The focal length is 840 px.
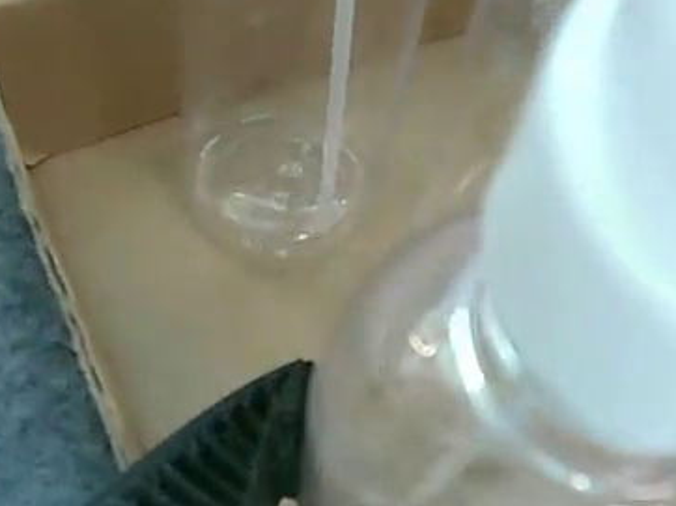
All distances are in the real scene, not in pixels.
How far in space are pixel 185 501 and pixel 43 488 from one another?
0.06 meters

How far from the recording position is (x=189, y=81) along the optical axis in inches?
6.64

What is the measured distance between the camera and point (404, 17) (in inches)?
5.57

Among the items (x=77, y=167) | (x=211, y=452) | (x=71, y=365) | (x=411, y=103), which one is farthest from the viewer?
(x=411, y=103)

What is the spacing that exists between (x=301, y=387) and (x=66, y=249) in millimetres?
77

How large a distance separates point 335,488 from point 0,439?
0.07 metres

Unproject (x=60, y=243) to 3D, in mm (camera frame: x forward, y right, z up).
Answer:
(173, -56, 2)

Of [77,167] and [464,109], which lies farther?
[464,109]

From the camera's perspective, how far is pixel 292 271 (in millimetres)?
175

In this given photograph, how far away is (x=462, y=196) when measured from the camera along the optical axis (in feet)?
0.63

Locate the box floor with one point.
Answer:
(169, 281)

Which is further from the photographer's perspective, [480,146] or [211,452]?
[480,146]

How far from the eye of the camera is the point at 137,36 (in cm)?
16.8

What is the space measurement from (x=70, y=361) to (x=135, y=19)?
0.218ft

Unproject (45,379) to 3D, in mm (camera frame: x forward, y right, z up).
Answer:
(159, -53, -23)

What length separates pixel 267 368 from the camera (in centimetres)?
16.4

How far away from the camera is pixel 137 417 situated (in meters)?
0.16

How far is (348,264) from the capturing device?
178 mm
